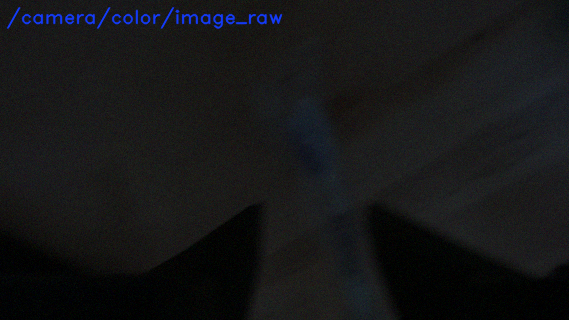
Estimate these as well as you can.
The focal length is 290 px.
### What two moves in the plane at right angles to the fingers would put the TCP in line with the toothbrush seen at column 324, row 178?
0.008 meters right and 0.000 meters up

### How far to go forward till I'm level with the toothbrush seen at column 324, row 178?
0.033 meters

